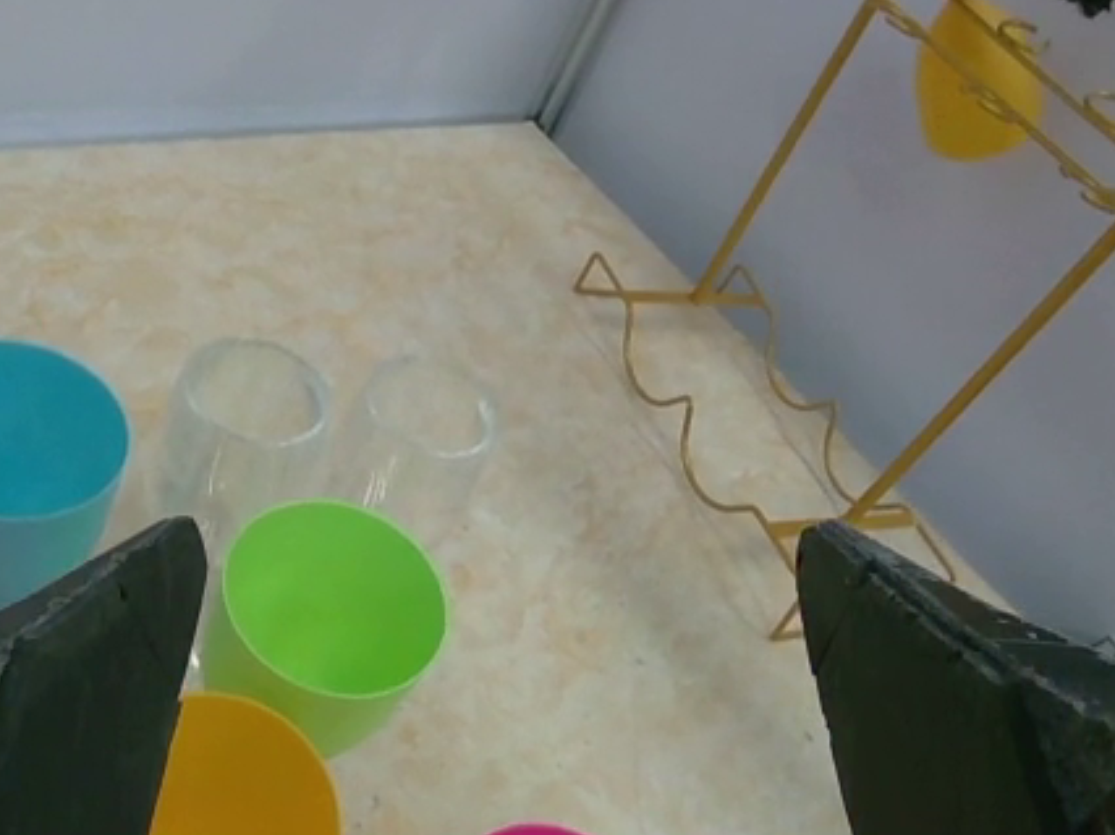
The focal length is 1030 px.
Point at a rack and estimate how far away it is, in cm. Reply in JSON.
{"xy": [1008, 35], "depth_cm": 67.3}
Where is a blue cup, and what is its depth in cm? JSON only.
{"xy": [1, 438], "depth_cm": 40.6}
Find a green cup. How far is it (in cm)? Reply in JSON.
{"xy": [328, 624], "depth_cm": 42.4}
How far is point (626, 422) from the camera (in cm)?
77.3
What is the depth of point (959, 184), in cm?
83.1
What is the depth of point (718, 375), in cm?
86.9
